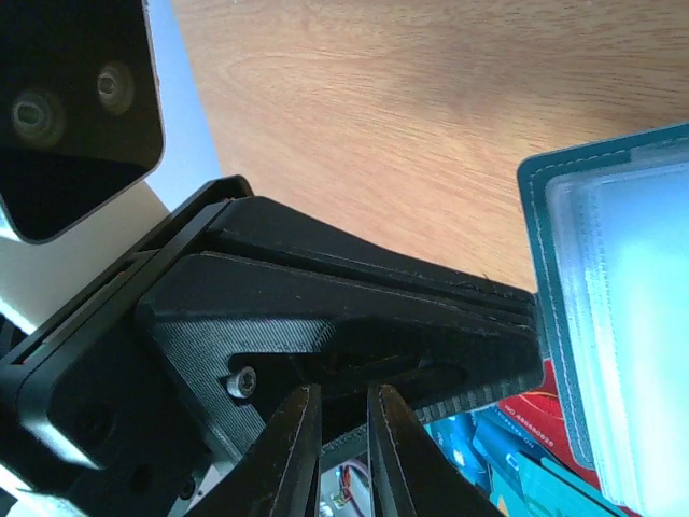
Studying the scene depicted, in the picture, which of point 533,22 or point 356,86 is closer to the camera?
point 533,22

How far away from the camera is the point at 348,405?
10.7 cm

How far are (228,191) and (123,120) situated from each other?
2.26 inches

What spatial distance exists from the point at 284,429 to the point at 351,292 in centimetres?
2.9

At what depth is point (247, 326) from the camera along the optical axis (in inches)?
3.23

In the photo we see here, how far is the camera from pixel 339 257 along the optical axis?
0.097 m

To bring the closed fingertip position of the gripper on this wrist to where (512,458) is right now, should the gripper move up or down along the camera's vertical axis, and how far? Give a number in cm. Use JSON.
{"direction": "down", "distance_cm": 7.5}

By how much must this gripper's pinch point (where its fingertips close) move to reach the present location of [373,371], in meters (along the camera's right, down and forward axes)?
(0.008, -0.004, 0.015)

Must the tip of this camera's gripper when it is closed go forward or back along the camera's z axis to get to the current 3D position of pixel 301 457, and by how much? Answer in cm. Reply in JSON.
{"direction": "back", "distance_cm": 2.3}

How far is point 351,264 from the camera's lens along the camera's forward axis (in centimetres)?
9.5

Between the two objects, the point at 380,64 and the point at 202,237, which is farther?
the point at 380,64

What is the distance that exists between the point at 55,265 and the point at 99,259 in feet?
0.036

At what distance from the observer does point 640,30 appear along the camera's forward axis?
10.5 centimetres

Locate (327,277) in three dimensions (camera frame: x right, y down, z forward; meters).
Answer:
(-0.003, 0.005, 0.092)

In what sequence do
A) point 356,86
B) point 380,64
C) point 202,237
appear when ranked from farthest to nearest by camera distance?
1. point 356,86
2. point 380,64
3. point 202,237

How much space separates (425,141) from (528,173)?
0.084 meters

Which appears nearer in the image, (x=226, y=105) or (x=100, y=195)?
(x=100, y=195)

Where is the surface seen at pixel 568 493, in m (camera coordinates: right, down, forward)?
(0.105, 0.109, 0.192)

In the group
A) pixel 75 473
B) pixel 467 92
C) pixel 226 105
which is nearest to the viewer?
pixel 75 473

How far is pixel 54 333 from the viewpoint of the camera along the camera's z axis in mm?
88

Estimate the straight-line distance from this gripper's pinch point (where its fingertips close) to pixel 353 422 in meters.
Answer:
0.009

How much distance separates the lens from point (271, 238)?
103 millimetres

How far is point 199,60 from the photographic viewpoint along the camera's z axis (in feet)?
1.483

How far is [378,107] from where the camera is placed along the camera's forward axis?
212 millimetres

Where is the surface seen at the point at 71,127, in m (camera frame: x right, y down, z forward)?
(-0.050, -0.024, 0.078)

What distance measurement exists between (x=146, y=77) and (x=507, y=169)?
123 mm
